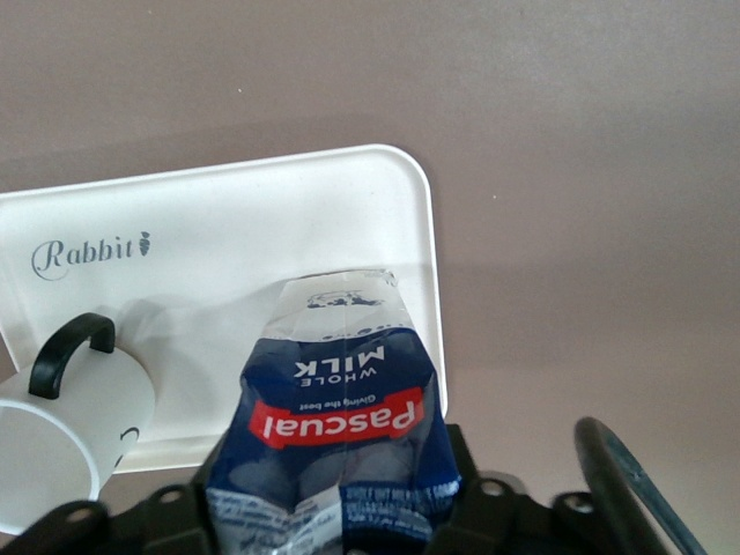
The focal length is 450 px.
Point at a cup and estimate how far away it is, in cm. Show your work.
Position in the image: (65, 439)
Edges: (10, 378), (106, 480)
Span in the image = √((106 − 10)² + (480 − 378)²) = 140 px
Physical span ≈ 8.2 cm
Distance = focal length × physical span / span in the image = 450 × 8.2 / 140 = 26.4 cm
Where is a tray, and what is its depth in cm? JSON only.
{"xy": [183, 254], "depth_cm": 30.4}
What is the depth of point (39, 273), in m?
0.31
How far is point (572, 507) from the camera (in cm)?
10.2
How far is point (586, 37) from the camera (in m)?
0.27
